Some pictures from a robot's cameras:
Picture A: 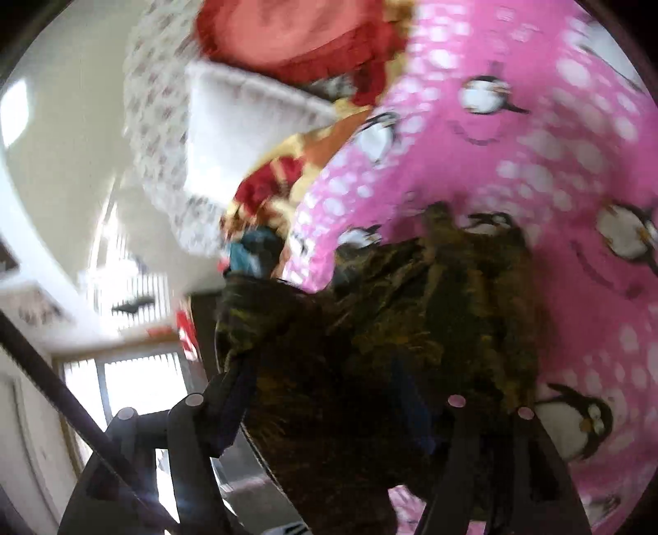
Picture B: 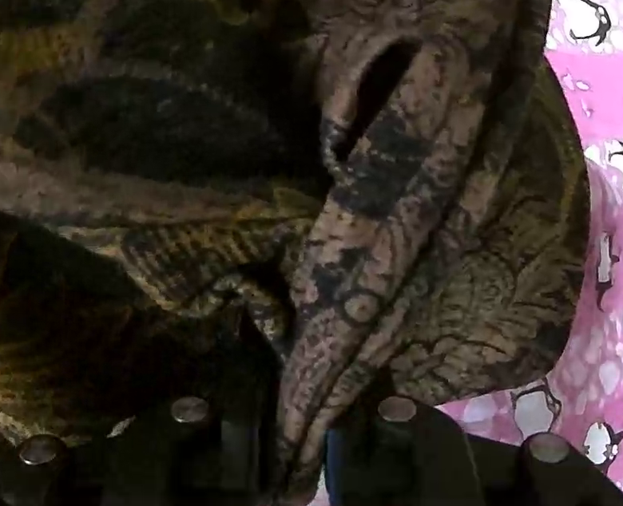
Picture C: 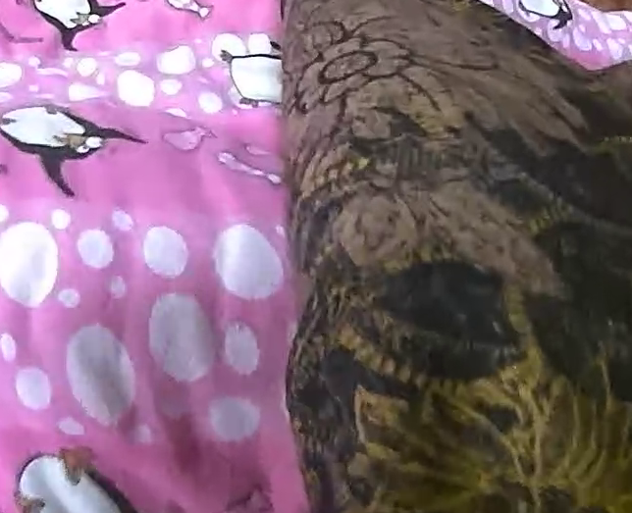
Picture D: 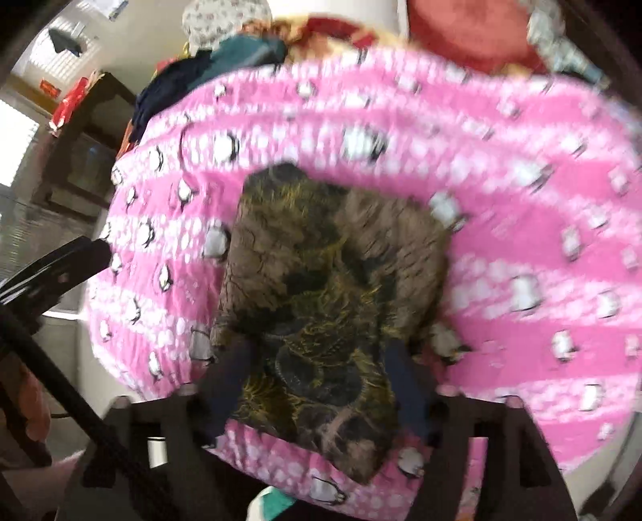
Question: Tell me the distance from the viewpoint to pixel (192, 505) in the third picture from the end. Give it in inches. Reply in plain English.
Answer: Pixel (192, 505) in the third picture from the end is at a depth of 2.8 inches.

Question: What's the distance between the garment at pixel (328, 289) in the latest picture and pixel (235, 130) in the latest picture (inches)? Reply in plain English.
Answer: The garment at pixel (328, 289) in the latest picture and pixel (235, 130) in the latest picture are 9.8 inches apart.

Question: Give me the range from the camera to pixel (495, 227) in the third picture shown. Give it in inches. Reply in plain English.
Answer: Relative to the camera, pixel (495, 227) in the third picture shown sits at a depth of 5.1 inches.

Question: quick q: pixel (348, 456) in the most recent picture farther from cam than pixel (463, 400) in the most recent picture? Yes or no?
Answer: yes

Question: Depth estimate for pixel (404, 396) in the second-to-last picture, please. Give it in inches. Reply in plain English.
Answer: The distance from the camera to pixel (404, 396) in the second-to-last picture is 4.6 inches.

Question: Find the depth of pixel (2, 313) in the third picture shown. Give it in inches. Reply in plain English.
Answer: The range from the camera to pixel (2, 313) in the third picture shown is 5.6 inches.

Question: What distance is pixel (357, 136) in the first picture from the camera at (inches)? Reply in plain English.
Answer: Pixel (357, 136) in the first picture lies at roughly 8.4 inches from the camera.

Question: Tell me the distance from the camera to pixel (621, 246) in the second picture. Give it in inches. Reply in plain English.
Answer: The camera is separated from pixel (621, 246) in the second picture by 11.0 inches.

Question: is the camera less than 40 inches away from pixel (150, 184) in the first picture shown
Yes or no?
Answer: yes

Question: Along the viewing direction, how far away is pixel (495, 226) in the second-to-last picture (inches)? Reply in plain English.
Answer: Along the camera's viewing axis, pixel (495, 226) in the second-to-last picture is 5.1 inches out.

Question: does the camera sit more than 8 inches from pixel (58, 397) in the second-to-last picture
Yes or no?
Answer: no

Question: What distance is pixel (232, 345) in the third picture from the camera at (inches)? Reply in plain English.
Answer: Pixel (232, 345) in the third picture sits 6.0 inches from the camera.

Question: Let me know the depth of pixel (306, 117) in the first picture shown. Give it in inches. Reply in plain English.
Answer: The distance between the camera and pixel (306, 117) in the first picture shown comes out to 15.8 inches.

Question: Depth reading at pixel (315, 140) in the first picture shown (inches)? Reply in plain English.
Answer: In camera coordinates, pixel (315, 140) in the first picture shown has a depth of 11.1 inches.

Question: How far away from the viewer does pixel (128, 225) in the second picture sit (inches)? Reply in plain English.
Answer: The camera is separated from pixel (128, 225) in the second picture by 3.4 inches.

